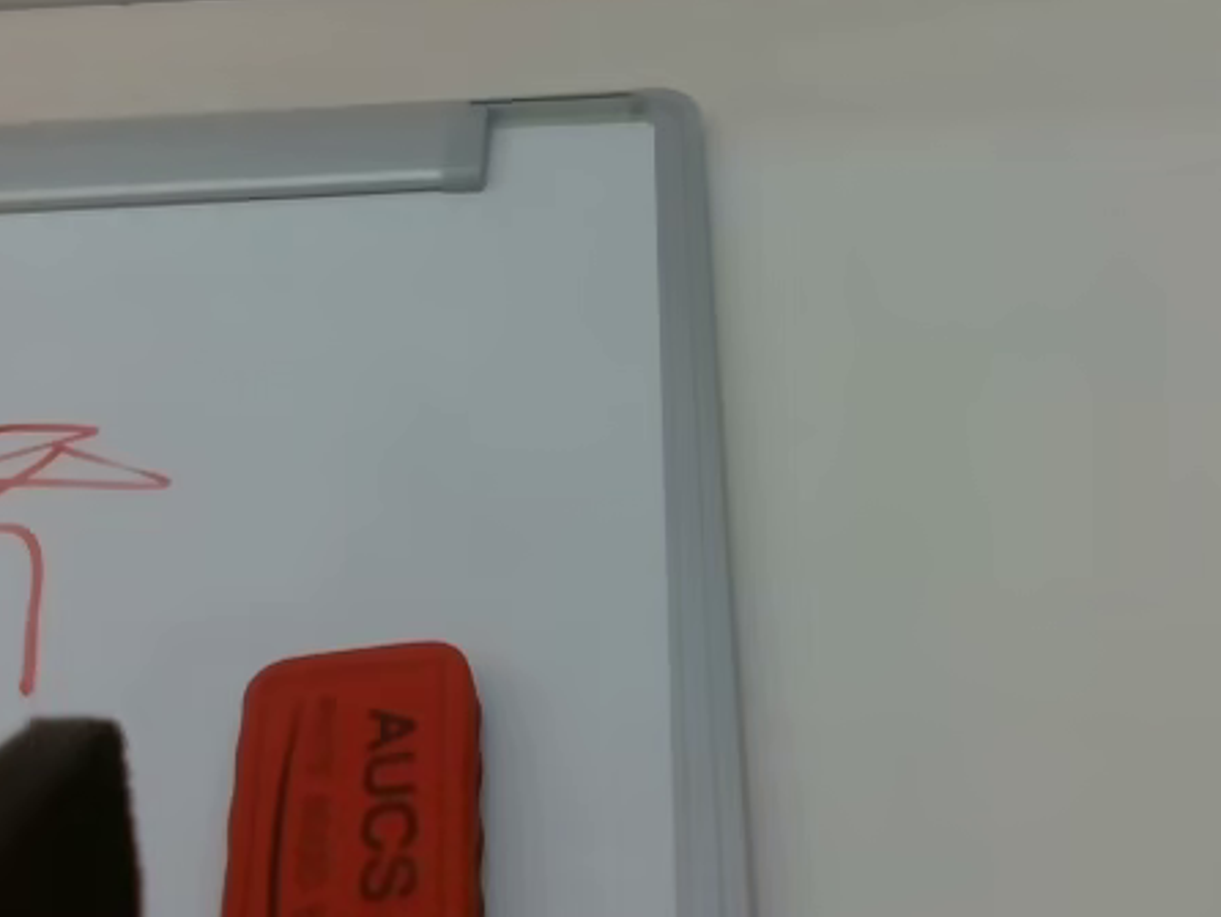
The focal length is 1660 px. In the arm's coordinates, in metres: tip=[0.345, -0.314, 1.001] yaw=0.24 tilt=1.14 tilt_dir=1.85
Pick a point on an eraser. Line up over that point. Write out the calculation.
Eraser: pixel (357, 825)
Spot straight below the gripper: below the picture
Error right in the picture ≈ -0.080 m
Error up in the picture ≈ 0.125 m
Picture right, in the arm's axes = (cos(yaw), sin(yaw)) = (cos(0.24), sin(0.24)) = (0.971, 0.238)
Picture up, in the arm's axes = (-sin(yaw), cos(yaw)) = (-0.238, 0.971)
Move = error right × picture right + error up × picture up = -0.080 × (0.971, 0.238) + 0.125 × (-0.238, 0.971) = (-0.107, 0.102) m
Goal = tip + move = (0.345, -0.314) + (-0.107, 0.102) = (0.238, -0.212) m
Length of the move = √((-0.107)² + 0.102²) = 0.148 m
Lined up already (within 0.02 m)? 0.148 ≥ 0.02, so no
